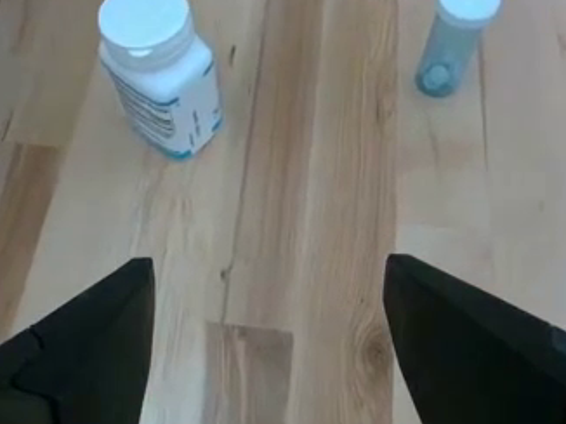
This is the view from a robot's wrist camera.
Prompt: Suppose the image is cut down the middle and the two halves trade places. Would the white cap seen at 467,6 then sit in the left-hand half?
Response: Yes

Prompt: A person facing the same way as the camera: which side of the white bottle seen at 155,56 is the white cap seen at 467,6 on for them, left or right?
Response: Right

